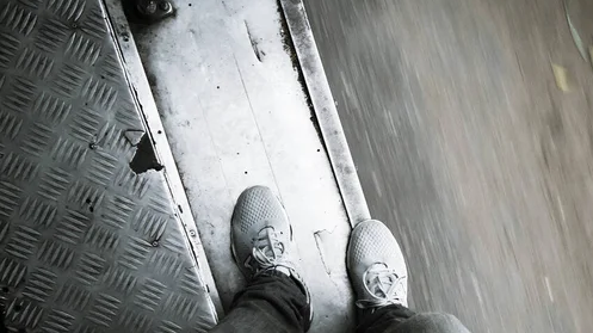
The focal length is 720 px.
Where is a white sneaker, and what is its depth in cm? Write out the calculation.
Position in the image: (263, 235)
Endpoints: (246, 189), (309, 302)
Apparent size = sqrt((309 - 246)**2 + (302 - 189)**2) = 129 px
Actual size ~ 24.0 cm
Depth = focal length * actual size / apparent size = 720 * 24.0 / 129 = 134.0 cm
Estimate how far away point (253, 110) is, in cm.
134.1
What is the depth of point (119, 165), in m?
1.255
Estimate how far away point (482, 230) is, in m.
1.428
